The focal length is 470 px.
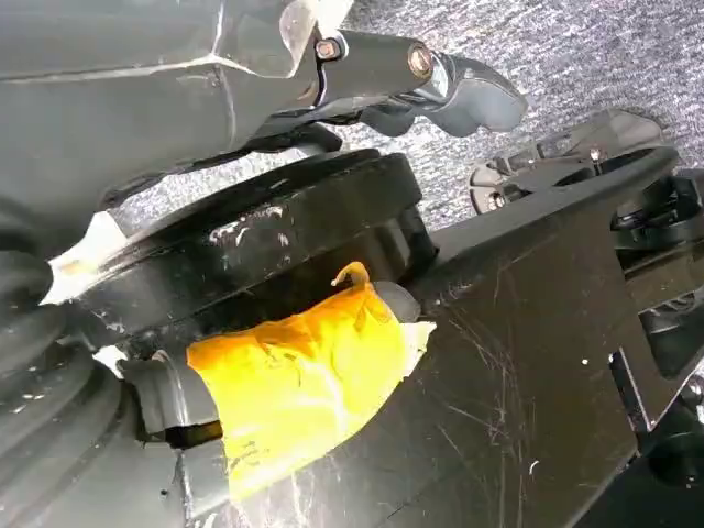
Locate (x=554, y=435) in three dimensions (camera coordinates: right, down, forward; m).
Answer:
(0.053, 0.045, 0.118)

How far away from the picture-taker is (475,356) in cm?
11.0

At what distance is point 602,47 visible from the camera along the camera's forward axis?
377 mm

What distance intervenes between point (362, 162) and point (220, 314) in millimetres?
46

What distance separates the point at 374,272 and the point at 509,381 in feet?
0.142

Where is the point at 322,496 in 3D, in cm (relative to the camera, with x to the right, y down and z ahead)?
(-0.6, 4.8, 9.7)

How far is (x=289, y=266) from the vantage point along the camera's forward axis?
0.100m

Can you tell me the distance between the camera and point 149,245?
10.3 cm

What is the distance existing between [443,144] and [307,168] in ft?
1.267

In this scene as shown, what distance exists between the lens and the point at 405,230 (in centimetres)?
12.0

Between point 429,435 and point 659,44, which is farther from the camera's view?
point 659,44

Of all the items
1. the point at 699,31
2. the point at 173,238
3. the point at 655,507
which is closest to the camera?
the point at 173,238

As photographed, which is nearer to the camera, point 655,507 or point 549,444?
point 549,444

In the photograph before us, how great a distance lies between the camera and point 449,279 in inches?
4.38

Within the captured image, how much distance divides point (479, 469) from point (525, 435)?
1.5cm

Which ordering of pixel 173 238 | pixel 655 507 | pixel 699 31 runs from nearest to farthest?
pixel 173 238, pixel 655 507, pixel 699 31

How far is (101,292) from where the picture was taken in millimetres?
104

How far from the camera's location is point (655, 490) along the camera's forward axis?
20.2 cm

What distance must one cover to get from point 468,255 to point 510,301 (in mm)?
16

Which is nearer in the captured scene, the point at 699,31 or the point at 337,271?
the point at 337,271

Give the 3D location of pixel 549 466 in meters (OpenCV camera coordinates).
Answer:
(0.051, 0.052, 0.116)

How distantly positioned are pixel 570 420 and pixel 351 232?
77 millimetres

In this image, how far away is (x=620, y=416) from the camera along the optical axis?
129 mm
